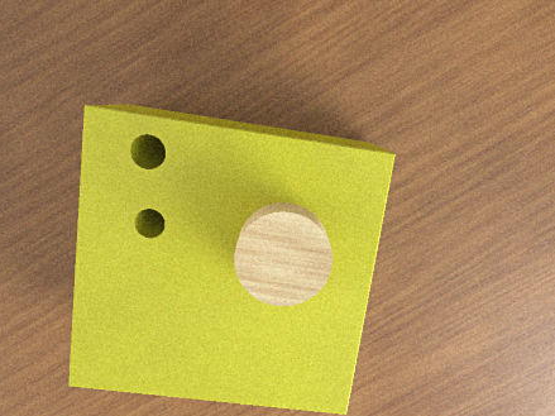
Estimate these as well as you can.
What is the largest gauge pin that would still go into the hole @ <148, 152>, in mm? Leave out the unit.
14

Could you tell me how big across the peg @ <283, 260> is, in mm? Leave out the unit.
37

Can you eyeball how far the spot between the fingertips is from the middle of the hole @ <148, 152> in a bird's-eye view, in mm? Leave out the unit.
95

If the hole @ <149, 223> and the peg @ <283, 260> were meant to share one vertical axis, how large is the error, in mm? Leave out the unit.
54

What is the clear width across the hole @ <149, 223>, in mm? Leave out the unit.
12

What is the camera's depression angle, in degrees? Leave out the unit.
79

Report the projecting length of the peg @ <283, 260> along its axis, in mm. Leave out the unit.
20

